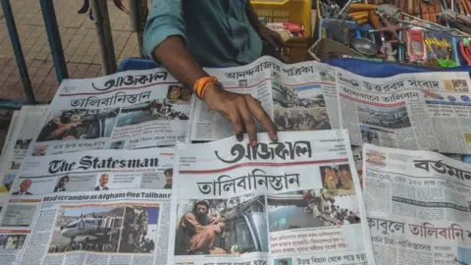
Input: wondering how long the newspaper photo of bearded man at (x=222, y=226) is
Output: 0.5 ft
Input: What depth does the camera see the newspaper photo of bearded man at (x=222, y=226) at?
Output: 4.2 ft
